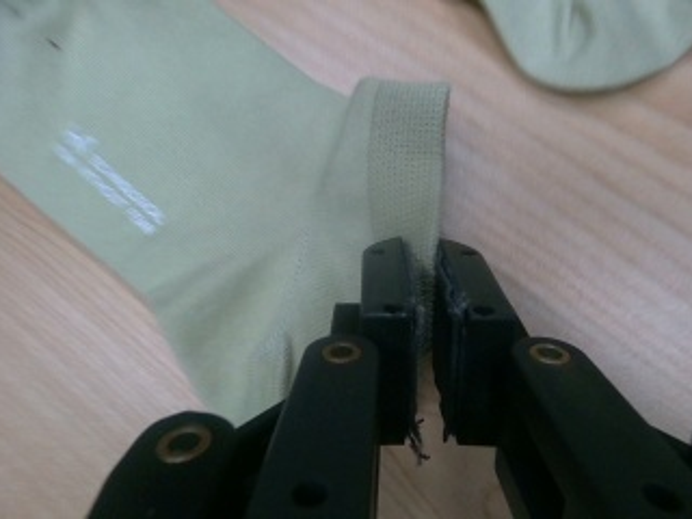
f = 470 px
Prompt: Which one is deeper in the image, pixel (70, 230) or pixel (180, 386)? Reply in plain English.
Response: The more distant is pixel (70, 230).

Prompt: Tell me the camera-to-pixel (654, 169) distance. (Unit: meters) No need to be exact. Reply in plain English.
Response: Maybe 0.12 m.

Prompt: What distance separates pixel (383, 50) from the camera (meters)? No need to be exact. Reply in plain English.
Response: It's roughly 0.14 m from the lens.

